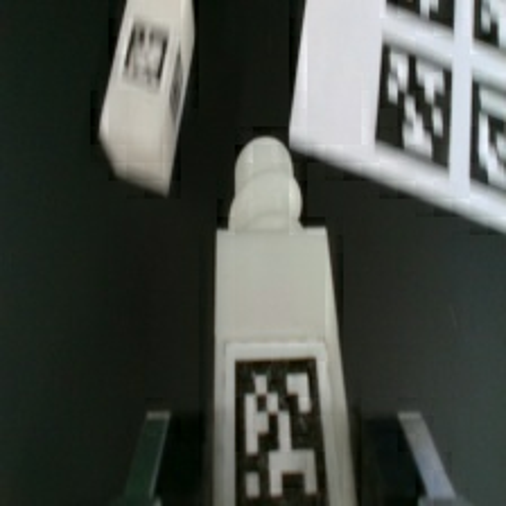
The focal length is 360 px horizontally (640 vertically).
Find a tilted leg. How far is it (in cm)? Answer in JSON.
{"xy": [147, 91], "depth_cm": 18.6}
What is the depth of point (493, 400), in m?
0.205
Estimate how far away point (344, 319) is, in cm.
20.6
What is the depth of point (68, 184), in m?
0.206
